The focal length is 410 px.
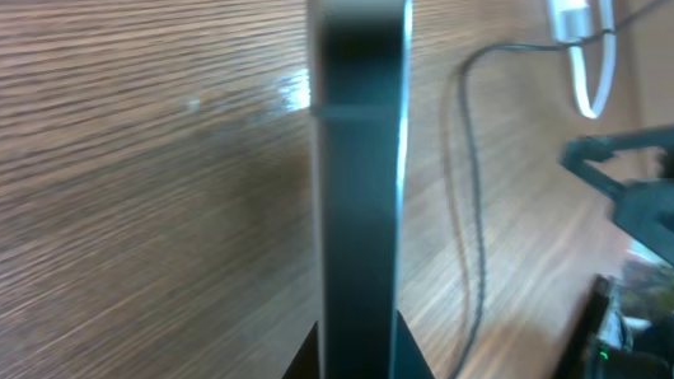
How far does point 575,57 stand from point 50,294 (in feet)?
1.771

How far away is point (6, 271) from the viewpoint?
126 mm

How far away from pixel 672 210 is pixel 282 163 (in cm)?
15.6

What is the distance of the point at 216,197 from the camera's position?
0.554 feet

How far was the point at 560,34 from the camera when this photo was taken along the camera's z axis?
434 millimetres

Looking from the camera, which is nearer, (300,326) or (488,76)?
(300,326)

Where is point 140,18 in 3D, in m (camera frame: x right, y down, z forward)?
(-0.070, -0.061, 0.150)

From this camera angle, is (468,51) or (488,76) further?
(488,76)

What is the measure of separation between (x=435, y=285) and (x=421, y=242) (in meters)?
0.033

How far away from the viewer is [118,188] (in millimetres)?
145

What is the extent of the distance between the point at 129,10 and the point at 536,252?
377 millimetres

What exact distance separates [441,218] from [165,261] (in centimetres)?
18.1

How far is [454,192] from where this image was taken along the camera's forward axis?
28.7 centimetres

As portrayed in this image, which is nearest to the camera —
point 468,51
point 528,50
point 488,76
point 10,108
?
point 10,108

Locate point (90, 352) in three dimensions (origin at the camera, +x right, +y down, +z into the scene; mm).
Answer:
(-80, 53, 139)

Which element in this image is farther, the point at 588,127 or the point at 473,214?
the point at 588,127

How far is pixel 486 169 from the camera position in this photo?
1.046ft

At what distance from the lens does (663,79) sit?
0.684m

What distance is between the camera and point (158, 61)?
6.06 inches

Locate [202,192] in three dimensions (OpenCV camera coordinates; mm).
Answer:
(-52, 1, 165)

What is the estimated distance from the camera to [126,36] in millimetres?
147

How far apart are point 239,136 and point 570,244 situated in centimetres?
42.5

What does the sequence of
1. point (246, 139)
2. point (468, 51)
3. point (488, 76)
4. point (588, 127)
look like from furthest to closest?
point (588, 127), point (488, 76), point (468, 51), point (246, 139)
